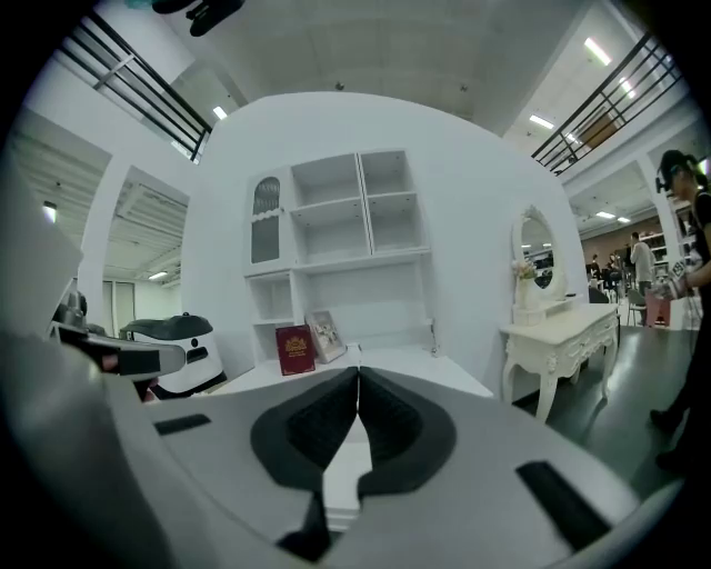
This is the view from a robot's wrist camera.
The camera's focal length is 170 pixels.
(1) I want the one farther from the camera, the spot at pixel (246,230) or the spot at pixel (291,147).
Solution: The spot at pixel (291,147).
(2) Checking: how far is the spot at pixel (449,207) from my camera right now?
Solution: 1009 mm.
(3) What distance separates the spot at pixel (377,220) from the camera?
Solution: 1046 mm.
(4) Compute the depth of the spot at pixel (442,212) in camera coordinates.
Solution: 1009 mm.
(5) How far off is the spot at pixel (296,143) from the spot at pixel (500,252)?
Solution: 1798 mm.
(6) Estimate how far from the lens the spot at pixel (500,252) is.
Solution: 975 mm.
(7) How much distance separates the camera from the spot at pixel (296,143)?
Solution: 1105 mm.
